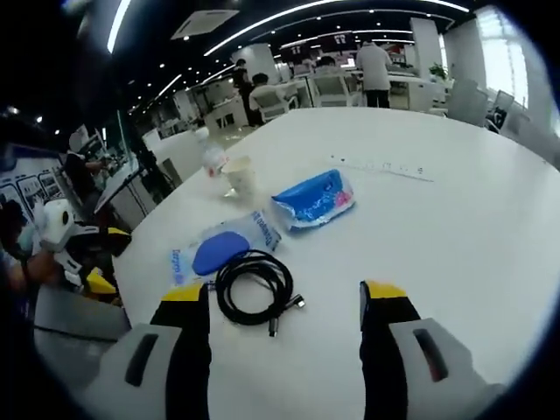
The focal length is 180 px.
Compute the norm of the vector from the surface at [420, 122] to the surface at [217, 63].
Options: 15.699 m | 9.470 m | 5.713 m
5.713 m
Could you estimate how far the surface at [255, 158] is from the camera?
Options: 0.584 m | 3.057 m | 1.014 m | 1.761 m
0.584 m
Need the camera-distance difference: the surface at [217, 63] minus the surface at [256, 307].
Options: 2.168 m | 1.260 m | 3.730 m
3.730 m
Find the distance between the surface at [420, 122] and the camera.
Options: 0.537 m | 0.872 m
0.537 m
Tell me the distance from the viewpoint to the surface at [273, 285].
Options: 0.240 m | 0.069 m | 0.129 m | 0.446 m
0.240 m
